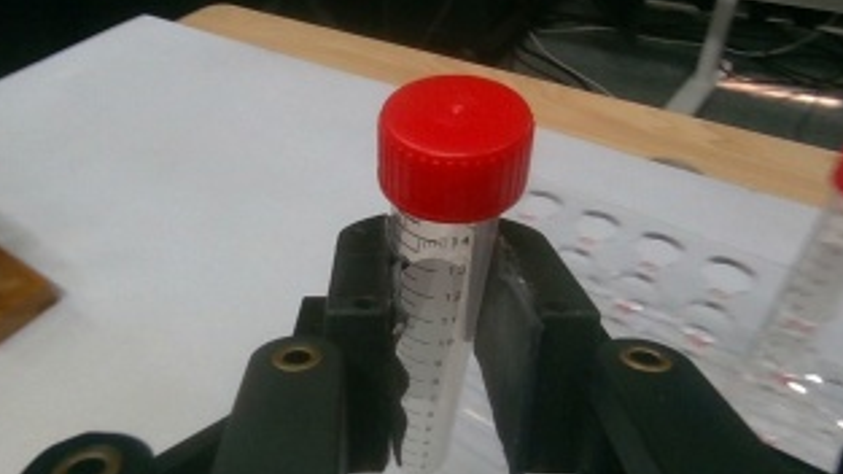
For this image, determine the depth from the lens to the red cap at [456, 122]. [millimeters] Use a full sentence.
From the lens, the red cap at [456, 122] is about 64 millimeters away.
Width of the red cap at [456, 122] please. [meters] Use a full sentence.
To grasp the red cap at [456, 122], the gripper must open about 0.016 meters.
